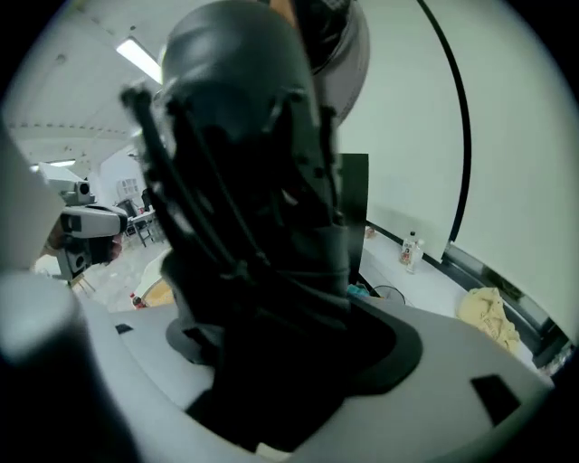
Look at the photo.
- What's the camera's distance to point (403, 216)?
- 74.5 centimetres
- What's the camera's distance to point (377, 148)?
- 79.7 centimetres
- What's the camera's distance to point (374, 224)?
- 105.0 centimetres
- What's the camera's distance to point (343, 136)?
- 112.2 centimetres
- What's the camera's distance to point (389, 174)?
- 77.2 centimetres
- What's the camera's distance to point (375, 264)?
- 92.0 centimetres
